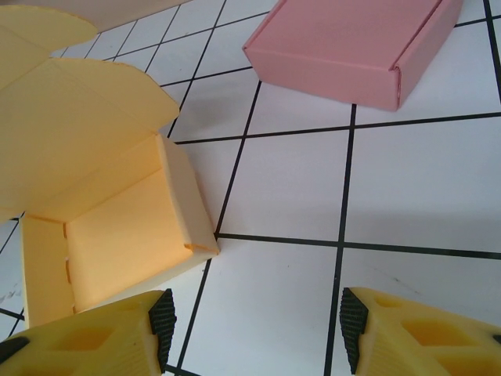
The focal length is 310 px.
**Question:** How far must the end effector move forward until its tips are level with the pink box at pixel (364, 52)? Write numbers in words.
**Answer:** eighteen centimetres

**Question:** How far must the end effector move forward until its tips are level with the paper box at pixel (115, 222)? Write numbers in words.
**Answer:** eighteen centimetres

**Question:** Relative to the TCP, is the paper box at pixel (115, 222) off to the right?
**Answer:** no

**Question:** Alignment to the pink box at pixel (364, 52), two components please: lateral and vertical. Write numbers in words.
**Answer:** eight centimetres right, six centimetres up

